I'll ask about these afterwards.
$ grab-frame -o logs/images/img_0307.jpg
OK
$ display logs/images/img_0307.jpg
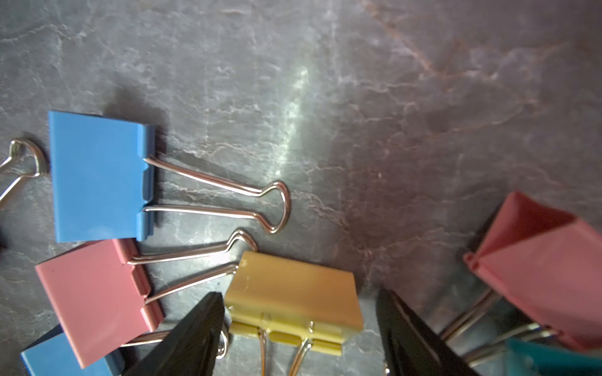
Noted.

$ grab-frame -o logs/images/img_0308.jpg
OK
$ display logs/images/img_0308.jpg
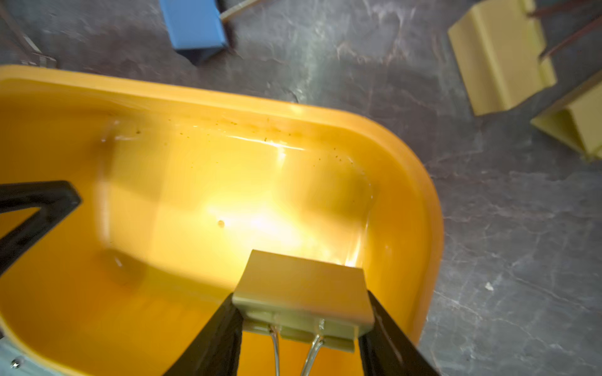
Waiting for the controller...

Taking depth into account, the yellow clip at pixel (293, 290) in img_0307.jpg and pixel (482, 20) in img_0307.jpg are eleven centimetres apart.
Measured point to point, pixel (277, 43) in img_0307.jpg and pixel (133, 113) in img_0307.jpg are eight centimetres apart.
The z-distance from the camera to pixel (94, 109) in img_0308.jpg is fifteen centimetres.
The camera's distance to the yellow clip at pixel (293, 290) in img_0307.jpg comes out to eight centimetres.
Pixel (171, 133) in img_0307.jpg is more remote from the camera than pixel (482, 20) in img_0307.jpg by three centimetres.
